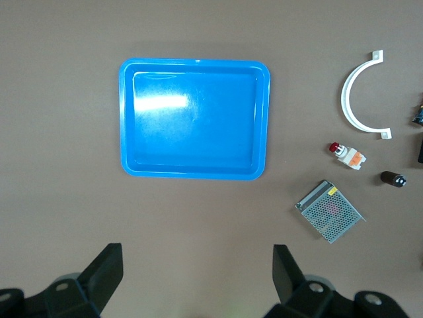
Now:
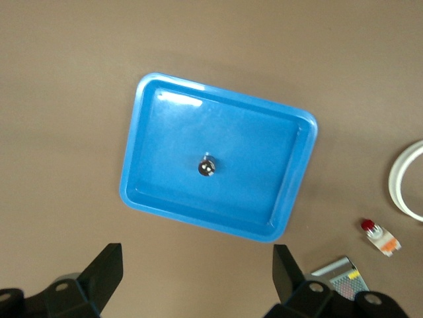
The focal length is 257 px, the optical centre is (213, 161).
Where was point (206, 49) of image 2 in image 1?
[167, 32]
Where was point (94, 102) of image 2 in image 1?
[87, 95]
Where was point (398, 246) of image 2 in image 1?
[363, 158]
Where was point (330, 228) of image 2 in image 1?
[305, 158]
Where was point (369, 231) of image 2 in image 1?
[336, 152]
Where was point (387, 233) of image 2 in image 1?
[351, 149]
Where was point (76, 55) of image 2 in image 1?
[65, 61]
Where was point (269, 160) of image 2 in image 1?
[239, 111]
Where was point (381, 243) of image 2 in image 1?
[348, 159]
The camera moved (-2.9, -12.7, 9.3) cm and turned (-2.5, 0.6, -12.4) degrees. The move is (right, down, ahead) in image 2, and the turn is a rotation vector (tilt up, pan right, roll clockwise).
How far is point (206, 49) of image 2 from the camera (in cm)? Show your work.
Match in image 1: (167, 32)
Lens distortion: small
Corrected for the turn = (167, 32) rotated by (2.5, -0.6, 12.4) degrees = (194, 10)
Shift in y = 10 - 49 = -39 px
Pixels from centre = 10 - 161 = -151 px
Depth = (focal length × move down - pixels from centre × move ahead) / shift = (257 × (-12.7) - (-151) × 9.3) / (-39) = (-3263.9 - (-1404.3)) / (-39) = -1859.6 / (-39) = 47.7 cm
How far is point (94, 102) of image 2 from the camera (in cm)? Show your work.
Match in image 1: (87, 95)
Lens distortion: small
Corrected for the turn = (87, 95) rotated by (2.5, -0.6, 12.4) degrees = (101, 56)
Shift in y = 56 - 102 = -46 px
Pixels from centre = 56 - 161 = -105 px
Depth = (focal length × move down - pixels from centre × move ahead) / shift = (257 × (-12.7) - (-105) × 9.3) / (-46) = (-3263.9 - (-976.5)) / (-46) = -2287.4 / (-46) = 49.7 cm
